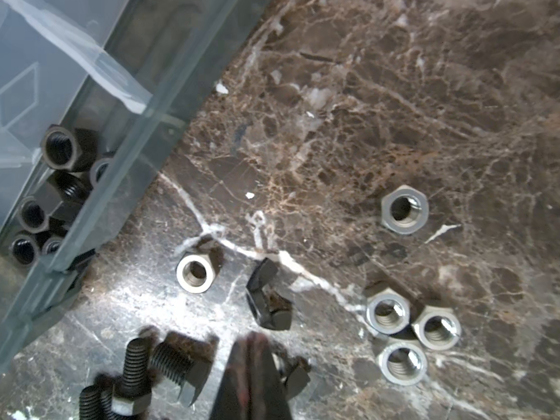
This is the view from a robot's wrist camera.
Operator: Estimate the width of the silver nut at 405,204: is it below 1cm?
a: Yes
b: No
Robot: b
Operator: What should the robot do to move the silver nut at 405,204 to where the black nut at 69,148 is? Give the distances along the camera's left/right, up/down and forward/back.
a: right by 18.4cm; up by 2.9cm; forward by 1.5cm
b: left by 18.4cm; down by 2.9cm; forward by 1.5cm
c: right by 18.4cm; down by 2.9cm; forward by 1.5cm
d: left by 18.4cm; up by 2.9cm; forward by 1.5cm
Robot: d
